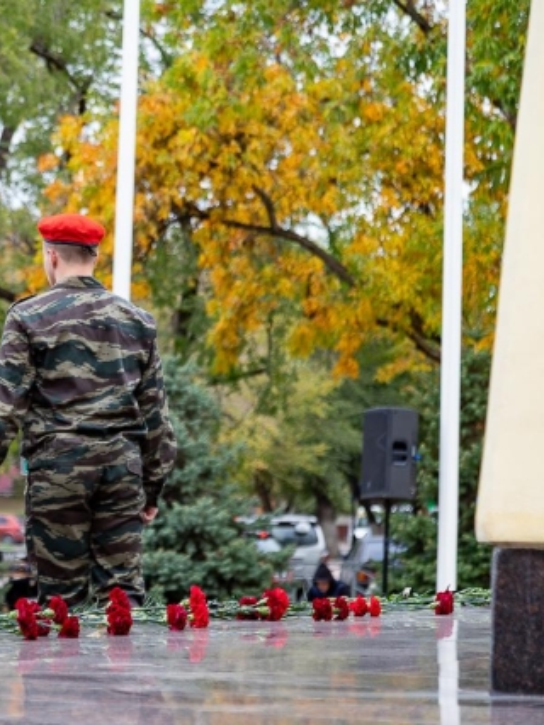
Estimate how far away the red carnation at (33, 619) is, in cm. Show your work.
Edges: (31, 599), (31, 640)
Actual size ≈ 14.6 cm
Size in pixels = 640 - 599 = 41 px
Focal length ≈ 2900 px
Depth = focal length * actual size / size in pixels = 2900 * 14.6 / 41 = 1032.7 cm
